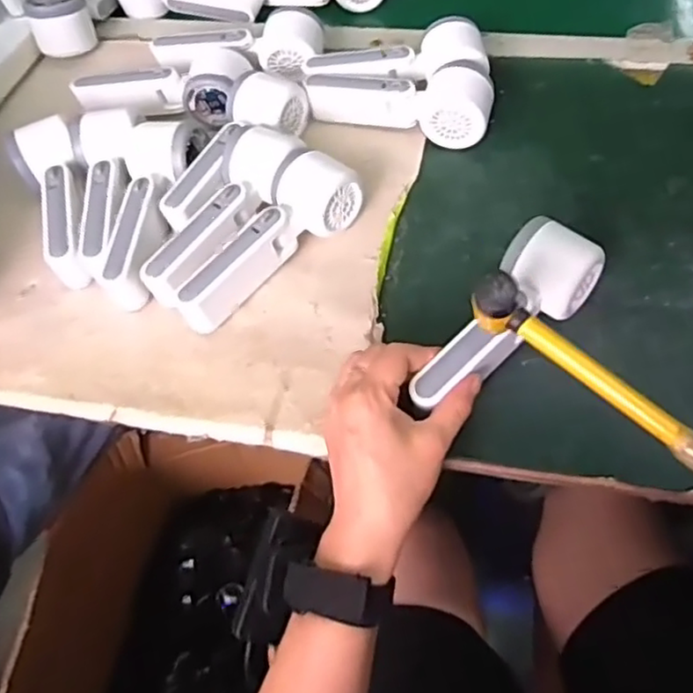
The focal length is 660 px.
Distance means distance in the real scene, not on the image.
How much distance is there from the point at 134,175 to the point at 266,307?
16.8 cm

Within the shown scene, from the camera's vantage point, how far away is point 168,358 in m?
0.496

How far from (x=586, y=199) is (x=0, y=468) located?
58.0 centimetres

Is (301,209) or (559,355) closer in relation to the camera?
(559,355)

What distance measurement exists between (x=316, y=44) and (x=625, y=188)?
12.57 inches

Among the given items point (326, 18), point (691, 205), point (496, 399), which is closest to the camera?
point (496, 399)

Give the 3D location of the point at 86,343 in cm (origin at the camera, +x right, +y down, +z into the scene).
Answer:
(-19.3, -0.6, 51.5)

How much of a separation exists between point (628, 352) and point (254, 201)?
30.6 cm

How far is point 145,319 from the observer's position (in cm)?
51.7

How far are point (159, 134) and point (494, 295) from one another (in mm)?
361

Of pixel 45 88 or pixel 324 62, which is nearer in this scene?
pixel 324 62

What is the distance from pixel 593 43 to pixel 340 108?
26.4cm

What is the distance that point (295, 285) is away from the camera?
1.665ft

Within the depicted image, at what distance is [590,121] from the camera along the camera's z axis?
0.556m

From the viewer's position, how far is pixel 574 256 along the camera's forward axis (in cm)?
43.7

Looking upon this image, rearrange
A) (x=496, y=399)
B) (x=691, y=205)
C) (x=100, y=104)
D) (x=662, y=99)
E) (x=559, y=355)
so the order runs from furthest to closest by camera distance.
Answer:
1. (x=100, y=104)
2. (x=662, y=99)
3. (x=691, y=205)
4. (x=496, y=399)
5. (x=559, y=355)

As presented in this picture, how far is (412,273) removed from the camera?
19.92 inches

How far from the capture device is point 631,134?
1.783 feet

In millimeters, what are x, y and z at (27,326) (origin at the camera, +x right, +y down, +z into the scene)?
(-243, -19, 531)

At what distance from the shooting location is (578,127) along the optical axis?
55.6 cm

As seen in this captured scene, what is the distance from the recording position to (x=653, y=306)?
1.508 ft

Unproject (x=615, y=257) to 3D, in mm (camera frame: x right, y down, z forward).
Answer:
(204, -68, 480)

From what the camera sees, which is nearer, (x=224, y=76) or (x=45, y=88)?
(x=224, y=76)
